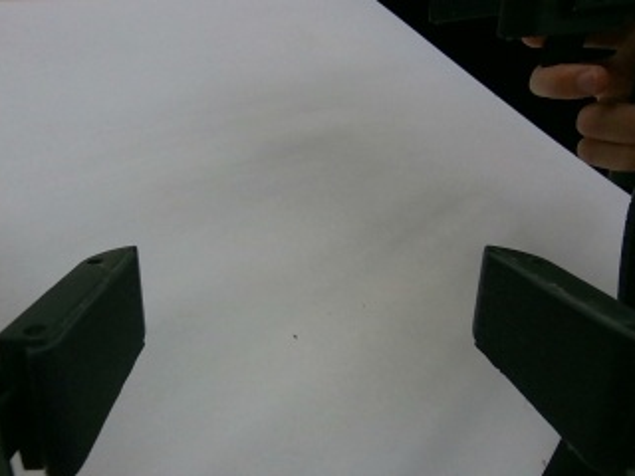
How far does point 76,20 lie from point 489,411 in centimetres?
43.5

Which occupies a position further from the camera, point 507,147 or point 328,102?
point 507,147

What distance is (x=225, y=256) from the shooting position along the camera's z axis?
0.869 ft

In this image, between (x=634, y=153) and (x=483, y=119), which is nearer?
(x=634, y=153)

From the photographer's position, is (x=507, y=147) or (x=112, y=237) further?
(x=507, y=147)

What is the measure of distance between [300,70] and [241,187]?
19.8cm

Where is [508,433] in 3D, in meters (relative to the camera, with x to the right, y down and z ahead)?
(0.115, 0.118, 0.271)

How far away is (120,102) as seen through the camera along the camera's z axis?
1.018 ft

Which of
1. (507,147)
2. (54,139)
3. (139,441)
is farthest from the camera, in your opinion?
(507,147)

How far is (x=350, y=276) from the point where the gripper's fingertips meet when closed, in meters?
0.19

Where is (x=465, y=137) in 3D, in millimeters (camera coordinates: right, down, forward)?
(161, -110, 490)

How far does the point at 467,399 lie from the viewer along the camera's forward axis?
27.4 centimetres

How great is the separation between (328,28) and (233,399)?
47.3 centimetres

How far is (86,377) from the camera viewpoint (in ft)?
0.21

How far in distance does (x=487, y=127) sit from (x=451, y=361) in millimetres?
340

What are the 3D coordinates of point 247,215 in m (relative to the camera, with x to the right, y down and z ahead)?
(-0.049, -0.016, 0.294)

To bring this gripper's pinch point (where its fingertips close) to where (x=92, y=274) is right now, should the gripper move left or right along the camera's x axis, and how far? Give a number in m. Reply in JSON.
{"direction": "left", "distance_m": 0.039}

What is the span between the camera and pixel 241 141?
0.34 metres

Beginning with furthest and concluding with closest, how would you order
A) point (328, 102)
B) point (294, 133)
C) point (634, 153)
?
1. point (328, 102)
2. point (294, 133)
3. point (634, 153)

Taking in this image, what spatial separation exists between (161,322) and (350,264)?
13.6 cm

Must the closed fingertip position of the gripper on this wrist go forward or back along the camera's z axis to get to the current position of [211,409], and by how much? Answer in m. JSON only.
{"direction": "forward", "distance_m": 0.093}

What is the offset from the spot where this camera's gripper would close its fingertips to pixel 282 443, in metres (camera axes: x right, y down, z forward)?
(-0.016, 0.094, 0.098)

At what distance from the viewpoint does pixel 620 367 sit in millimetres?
68

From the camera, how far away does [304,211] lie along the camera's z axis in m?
0.32

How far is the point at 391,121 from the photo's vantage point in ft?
1.48

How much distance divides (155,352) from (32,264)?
0.08 meters

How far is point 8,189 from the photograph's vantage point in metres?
0.23
